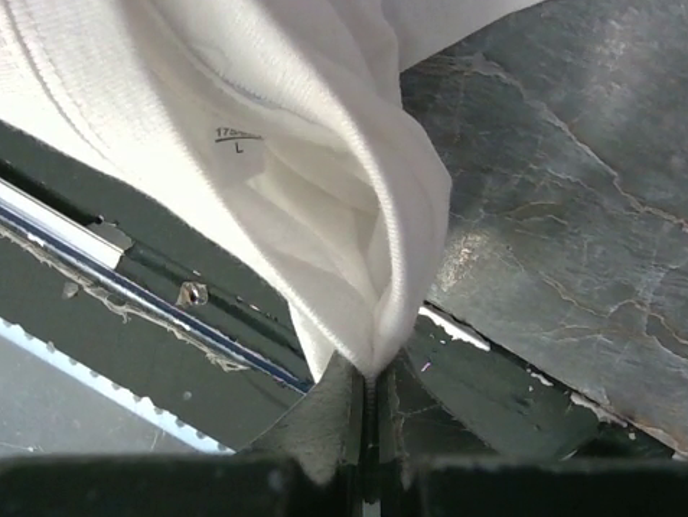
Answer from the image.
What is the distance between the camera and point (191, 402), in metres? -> 0.242 m
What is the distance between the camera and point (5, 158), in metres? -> 0.215 m
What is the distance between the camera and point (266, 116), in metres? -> 0.136 m
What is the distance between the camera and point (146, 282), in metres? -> 0.221 m
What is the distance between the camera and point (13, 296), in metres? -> 0.244 m
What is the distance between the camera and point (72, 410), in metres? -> 0.268 m
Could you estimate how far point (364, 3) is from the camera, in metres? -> 0.146 m
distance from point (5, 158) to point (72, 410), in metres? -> 0.120 m
